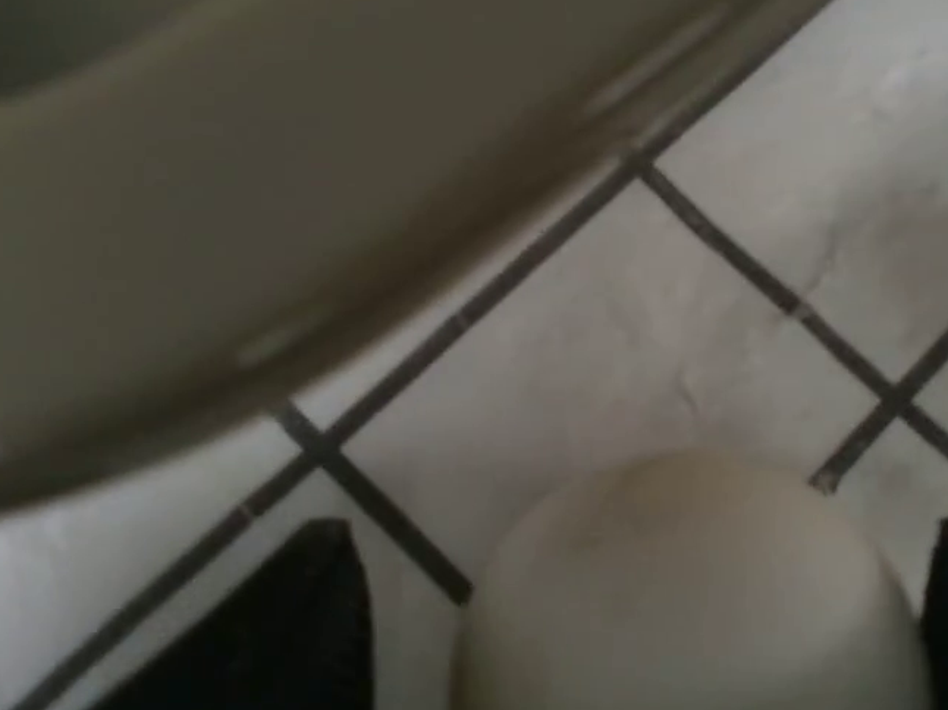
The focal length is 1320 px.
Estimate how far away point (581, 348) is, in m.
0.142
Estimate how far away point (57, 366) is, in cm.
4.8
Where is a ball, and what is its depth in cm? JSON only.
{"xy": [694, 659], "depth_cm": 9.8}
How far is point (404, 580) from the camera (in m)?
0.131
